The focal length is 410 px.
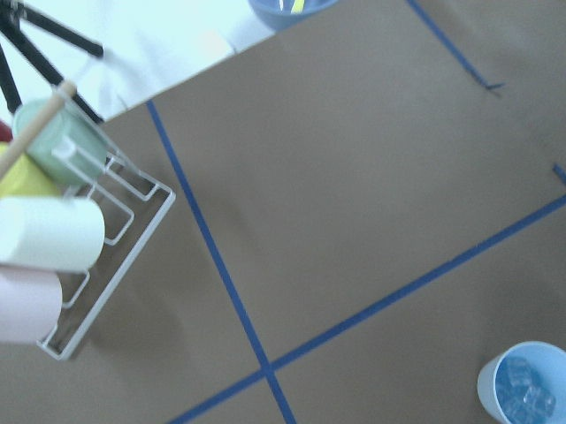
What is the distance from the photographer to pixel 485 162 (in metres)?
0.50

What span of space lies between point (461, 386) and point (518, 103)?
13.83 inches

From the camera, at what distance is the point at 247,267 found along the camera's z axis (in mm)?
486

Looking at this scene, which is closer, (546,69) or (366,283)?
(366,283)

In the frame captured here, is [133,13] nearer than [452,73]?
No

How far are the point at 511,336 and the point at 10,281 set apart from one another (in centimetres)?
48.7

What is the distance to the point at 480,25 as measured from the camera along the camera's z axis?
0.57m

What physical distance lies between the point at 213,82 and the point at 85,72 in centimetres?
32.8

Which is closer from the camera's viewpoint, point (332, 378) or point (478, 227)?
point (332, 378)

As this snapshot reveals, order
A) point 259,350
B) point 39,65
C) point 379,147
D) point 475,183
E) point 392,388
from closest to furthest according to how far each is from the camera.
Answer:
point 392,388 → point 259,350 → point 475,183 → point 379,147 → point 39,65

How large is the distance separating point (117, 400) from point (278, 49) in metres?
0.50

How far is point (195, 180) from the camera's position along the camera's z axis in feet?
1.76

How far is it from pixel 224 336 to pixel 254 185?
18.8cm

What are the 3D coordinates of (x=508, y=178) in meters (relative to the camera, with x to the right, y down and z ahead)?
(0.265, -0.042, 0.485)

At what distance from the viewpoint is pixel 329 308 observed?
457 mm

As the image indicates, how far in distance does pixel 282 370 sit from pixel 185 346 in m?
0.11

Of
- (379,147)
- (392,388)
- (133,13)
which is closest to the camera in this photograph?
(392,388)

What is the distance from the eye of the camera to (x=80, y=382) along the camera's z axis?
0.46 m

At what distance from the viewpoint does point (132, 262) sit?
50.6cm

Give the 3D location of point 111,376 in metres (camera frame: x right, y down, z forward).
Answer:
(-0.192, 0.182, 0.461)

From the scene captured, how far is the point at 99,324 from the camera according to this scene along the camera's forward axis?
1.587 ft

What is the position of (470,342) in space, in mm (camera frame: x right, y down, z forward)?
(195, 133, 427)

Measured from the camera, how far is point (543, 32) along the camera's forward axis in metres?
0.55
